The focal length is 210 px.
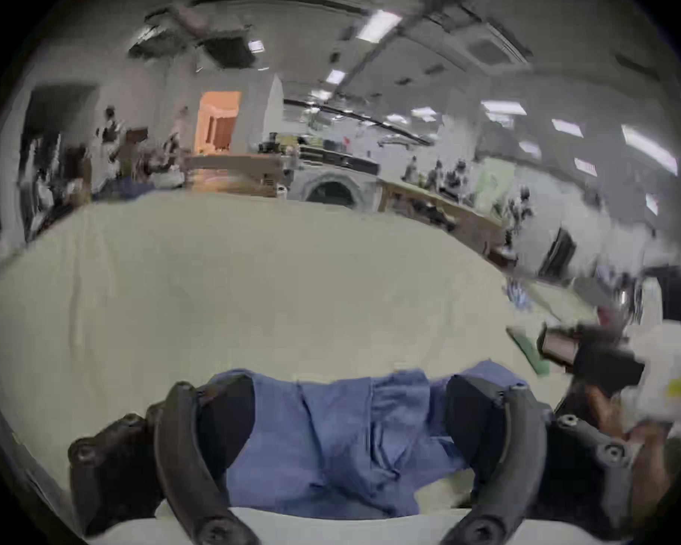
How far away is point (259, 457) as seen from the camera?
5.43 inches

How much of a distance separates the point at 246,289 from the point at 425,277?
0.46 meters

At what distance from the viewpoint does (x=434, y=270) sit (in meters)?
0.64

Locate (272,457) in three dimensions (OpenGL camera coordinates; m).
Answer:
(-0.065, -0.171, -0.141)

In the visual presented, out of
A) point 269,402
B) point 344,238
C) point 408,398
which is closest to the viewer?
point 269,402

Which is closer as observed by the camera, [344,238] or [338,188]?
[344,238]

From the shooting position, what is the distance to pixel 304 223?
2.334 feet

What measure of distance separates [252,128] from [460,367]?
258.65 inches

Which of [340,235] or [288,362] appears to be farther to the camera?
[340,235]

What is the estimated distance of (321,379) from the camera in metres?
0.24

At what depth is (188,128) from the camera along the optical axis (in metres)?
4.00

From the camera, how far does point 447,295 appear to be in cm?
51.2

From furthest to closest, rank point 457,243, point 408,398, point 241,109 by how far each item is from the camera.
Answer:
point 241,109, point 457,243, point 408,398

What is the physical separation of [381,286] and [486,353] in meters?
0.27

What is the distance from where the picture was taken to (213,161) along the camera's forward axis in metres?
1.16

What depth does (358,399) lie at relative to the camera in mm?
220

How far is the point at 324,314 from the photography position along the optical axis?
34.5 cm

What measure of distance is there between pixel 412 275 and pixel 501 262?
12.727 feet

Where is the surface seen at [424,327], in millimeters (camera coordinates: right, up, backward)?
(160, -106, -377)

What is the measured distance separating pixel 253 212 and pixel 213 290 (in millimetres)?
465

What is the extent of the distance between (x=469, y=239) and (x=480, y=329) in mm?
4672

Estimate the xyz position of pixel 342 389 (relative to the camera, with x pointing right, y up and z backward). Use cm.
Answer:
(0.1, -13.9, -22.9)

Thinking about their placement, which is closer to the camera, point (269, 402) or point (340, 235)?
point (269, 402)
